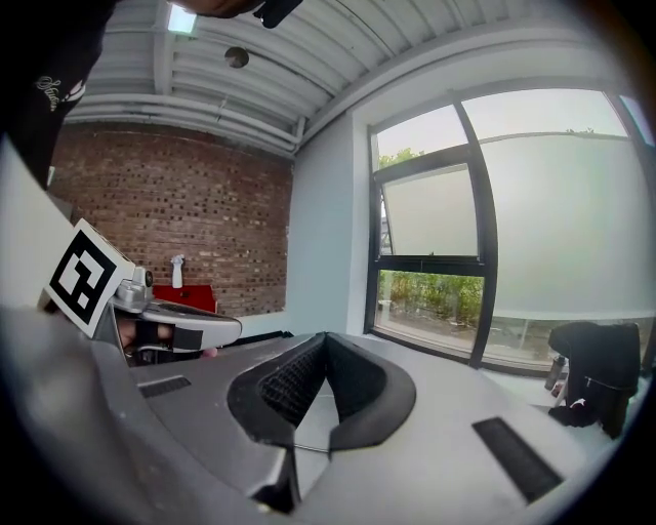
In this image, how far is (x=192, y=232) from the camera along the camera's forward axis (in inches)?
51.82

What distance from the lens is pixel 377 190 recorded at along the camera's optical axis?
1356 mm

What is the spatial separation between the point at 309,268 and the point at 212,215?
121.7cm

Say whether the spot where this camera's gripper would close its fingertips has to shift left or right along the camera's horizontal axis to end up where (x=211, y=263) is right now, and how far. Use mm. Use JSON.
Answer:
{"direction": "left", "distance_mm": 1238}

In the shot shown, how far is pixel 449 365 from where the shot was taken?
2.472ft

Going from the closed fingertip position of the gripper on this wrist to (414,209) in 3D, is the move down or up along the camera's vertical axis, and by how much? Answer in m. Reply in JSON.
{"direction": "up", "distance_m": 0.462}

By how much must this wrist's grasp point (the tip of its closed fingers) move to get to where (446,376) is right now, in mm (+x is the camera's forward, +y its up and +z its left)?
(551, -659, -721)

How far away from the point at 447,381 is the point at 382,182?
160.8cm

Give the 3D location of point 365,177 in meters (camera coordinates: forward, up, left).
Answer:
(1.333, 0.747, -0.356)

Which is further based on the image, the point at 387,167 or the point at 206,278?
the point at 206,278

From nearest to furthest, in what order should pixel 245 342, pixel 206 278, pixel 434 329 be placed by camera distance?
pixel 434 329 → pixel 206 278 → pixel 245 342

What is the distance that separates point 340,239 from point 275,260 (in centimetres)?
103.6

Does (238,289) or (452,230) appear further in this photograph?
(238,289)

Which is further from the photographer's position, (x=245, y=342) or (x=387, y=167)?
(x=245, y=342)

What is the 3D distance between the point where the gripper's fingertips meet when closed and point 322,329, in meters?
1.434

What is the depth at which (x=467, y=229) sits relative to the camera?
863mm

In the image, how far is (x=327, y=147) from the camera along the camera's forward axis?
1518 millimetres

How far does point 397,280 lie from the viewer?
4.173 ft

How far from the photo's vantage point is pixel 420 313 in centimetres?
108.6

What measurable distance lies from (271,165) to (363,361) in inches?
92.77

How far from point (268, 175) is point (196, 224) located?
1071 millimetres

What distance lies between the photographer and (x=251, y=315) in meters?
1.725

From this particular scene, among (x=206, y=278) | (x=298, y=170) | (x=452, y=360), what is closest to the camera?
(x=452, y=360)

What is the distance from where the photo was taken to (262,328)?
176.4 centimetres

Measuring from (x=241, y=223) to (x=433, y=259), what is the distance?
6.309 ft

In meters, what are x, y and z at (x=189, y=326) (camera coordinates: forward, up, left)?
(0.104, -0.061, 0.122)

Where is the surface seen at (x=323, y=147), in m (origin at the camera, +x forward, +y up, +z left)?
(1.577, 1.283, 0.043)
